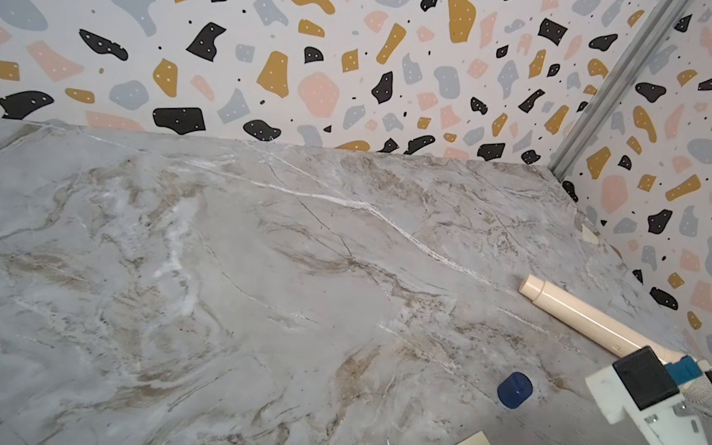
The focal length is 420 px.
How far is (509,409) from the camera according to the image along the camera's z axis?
0.389m

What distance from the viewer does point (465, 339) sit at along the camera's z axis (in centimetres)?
43.5

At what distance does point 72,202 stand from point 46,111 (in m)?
0.145

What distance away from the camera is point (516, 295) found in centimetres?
50.8

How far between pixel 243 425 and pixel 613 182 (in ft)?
2.348

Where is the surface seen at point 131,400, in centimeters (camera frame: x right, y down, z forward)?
(-16.3, 12.3, 30.8)

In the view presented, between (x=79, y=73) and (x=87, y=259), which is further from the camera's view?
(x=79, y=73)

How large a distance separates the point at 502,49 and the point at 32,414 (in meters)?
0.651

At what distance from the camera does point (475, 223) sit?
591 millimetres

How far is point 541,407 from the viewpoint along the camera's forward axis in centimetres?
40.1

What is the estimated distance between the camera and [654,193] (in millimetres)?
667

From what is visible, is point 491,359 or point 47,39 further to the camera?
point 47,39

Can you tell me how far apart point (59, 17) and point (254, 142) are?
0.216 metres

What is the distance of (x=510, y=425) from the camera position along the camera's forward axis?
1.238 ft

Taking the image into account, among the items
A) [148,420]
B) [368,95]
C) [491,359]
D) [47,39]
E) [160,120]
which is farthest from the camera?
[368,95]

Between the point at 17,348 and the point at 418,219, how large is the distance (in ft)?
1.371

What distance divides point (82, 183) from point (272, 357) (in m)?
0.255

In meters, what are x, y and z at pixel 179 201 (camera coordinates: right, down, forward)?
(-0.182, -0.017, 0.458)

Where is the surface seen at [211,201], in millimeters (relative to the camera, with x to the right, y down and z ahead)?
(-154, -18, 472)

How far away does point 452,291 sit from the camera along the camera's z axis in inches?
18.92

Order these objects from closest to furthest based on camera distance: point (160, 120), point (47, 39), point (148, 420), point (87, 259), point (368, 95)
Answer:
point (148, 420), point (87, 259), point (47, 39), point (160, 120), point (368, 95)

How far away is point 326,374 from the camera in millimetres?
363

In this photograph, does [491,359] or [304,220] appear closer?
[491,359]
